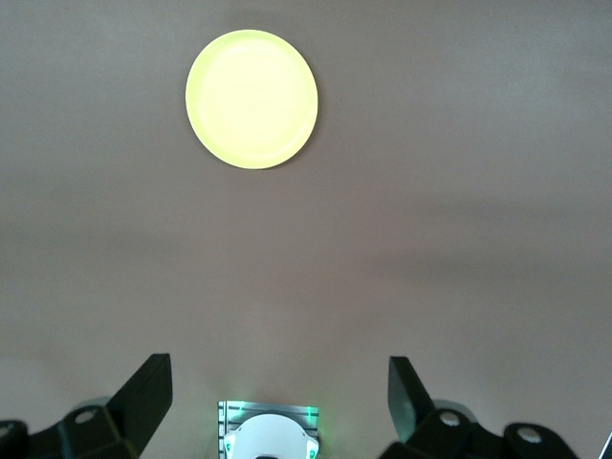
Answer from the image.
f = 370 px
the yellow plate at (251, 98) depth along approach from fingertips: 38.8 cm
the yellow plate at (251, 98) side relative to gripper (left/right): left
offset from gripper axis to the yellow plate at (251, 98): 6.6 cm to the left, then 20.4 cm up
